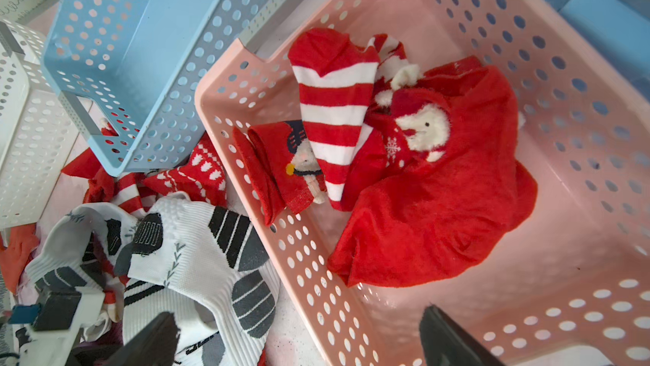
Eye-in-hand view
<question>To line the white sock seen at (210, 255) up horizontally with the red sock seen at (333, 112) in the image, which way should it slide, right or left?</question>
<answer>Right</answer>
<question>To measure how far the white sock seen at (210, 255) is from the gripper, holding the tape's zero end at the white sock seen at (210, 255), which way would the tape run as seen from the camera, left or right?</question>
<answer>Right</answer>
